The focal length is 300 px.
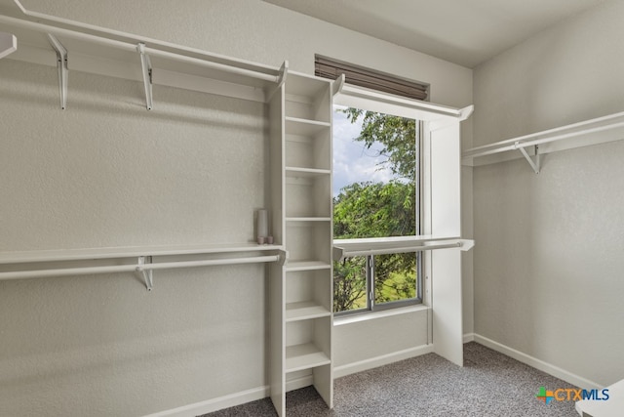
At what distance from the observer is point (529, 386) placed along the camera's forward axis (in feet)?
6.79

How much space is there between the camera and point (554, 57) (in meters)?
2.23

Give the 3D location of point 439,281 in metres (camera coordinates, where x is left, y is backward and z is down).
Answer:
(-1.08, -2.52, 0.62)

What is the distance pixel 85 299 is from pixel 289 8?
216cm

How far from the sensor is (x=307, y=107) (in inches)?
81.8

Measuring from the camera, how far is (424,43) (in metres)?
2.43

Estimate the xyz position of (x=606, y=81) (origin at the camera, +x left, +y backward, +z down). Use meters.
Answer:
(-1.94, -1.96, -0.83)

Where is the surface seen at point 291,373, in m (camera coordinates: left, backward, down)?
(0.14, -2.03, 1.12)

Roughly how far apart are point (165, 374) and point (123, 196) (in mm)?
1045

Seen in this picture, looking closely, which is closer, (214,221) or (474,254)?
(214,221)

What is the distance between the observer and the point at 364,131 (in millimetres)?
2486

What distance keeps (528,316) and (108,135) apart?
319 centimetres

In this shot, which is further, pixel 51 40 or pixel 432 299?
pixel 432 299

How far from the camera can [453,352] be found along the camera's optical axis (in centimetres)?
239

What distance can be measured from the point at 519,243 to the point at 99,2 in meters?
3.27

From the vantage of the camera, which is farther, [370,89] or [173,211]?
[370,89]

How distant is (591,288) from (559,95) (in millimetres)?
1393

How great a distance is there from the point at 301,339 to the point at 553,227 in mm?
2030

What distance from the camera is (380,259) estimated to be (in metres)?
2.50

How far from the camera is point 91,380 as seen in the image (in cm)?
157

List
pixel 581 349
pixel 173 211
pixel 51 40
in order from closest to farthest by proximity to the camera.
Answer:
pixel 51 40 → pixel 173 211 → pixel 581 349

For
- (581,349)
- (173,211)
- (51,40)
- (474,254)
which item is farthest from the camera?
(474,254)

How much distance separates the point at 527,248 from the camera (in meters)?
2.38
